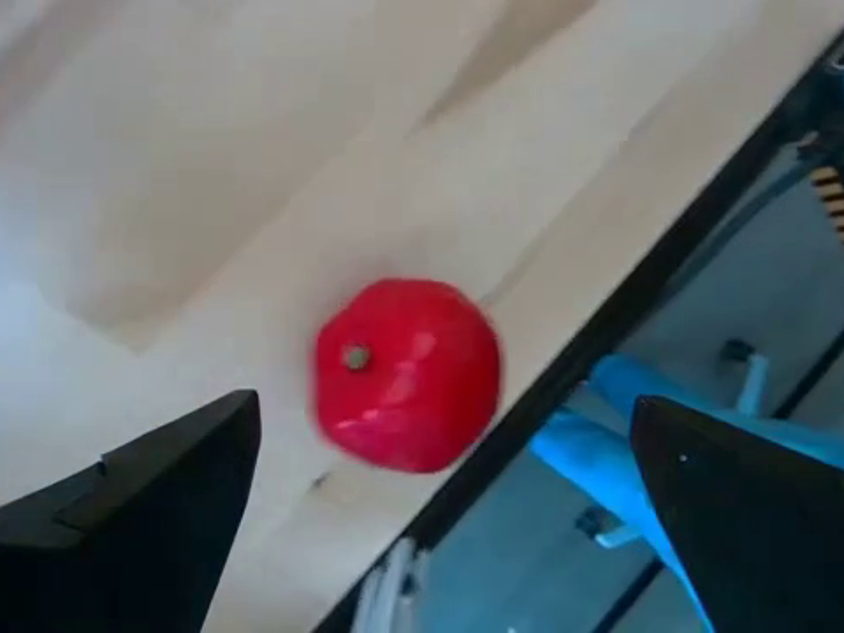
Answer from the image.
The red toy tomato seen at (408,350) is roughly sixty millimetres across.
